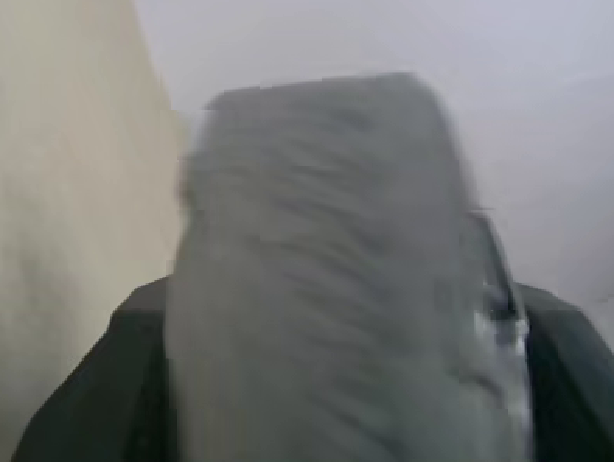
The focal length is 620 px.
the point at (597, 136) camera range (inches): 34.9
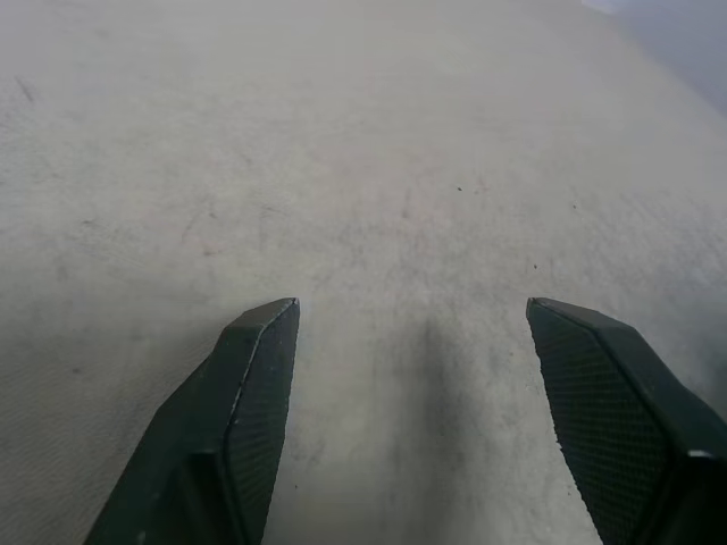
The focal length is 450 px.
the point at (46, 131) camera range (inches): 4.5
